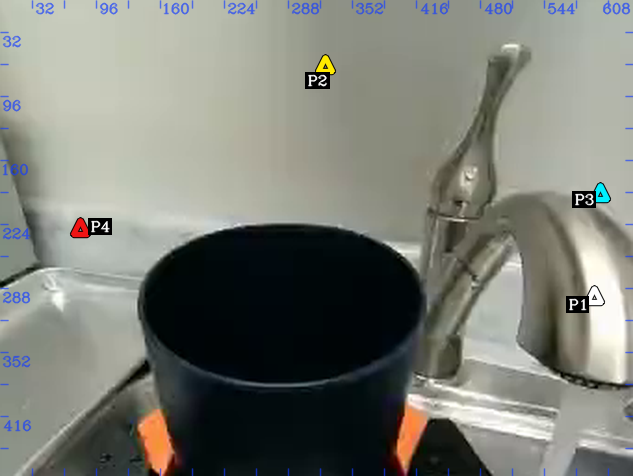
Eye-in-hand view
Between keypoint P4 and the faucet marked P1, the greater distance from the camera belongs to keypoint P4.
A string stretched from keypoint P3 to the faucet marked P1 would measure 321 mm.
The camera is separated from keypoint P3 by 438 mm.
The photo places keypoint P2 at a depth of 455 mm.
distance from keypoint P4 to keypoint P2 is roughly 348 mm
